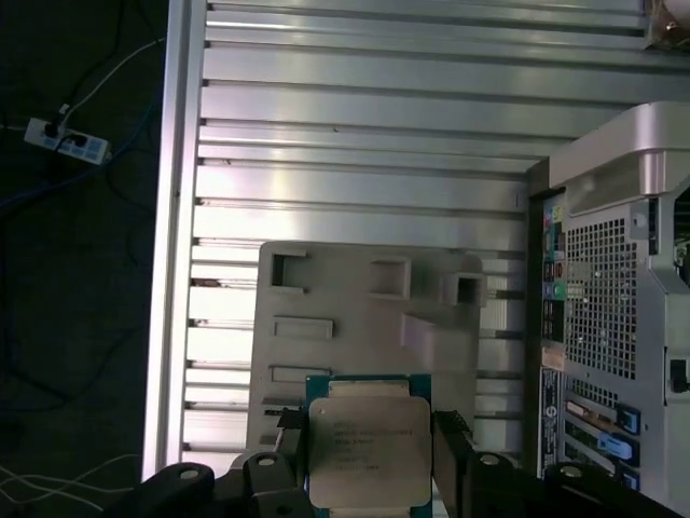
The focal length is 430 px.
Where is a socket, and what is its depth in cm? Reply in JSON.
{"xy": [94, 151], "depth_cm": 120.9}
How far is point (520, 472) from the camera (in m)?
0.107
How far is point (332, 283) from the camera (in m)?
0.413
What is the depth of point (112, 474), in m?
1.211
